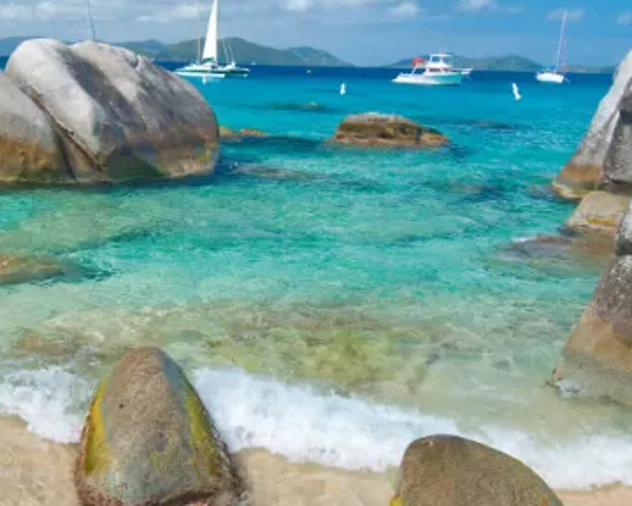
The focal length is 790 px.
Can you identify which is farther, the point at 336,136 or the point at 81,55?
the point at 336,136

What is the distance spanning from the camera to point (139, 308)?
892cm

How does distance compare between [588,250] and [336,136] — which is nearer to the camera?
[588,250]

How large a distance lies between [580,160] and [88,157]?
11.7 meters

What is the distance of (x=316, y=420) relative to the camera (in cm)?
646

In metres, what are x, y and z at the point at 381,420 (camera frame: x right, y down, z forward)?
(0.51, 1.37, 6.63)

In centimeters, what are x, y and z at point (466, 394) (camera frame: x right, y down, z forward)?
(130, 126, 738)

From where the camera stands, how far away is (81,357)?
288 inches

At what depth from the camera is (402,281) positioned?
35.5 ft

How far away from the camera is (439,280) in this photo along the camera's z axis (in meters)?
11.0

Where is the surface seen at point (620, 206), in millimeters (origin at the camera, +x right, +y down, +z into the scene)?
(5318, -835, 15192)

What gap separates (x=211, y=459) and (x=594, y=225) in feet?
37.3

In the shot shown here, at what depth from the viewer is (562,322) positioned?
378 inches

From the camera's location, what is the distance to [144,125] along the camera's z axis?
1830 cm

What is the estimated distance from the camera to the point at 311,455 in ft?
19.8

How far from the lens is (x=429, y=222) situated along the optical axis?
1525cm

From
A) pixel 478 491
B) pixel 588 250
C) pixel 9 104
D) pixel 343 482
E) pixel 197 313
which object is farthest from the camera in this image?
pixel 9 104

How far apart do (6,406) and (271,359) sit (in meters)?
2.61

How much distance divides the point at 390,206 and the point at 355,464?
1106cm

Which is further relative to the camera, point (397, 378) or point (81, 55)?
point (81, 55)

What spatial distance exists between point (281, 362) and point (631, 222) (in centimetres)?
340

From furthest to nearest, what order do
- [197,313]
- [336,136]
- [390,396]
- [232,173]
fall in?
[336,136], [232,173], [197,313], [390,396]

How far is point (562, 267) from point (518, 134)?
25576 millimetres
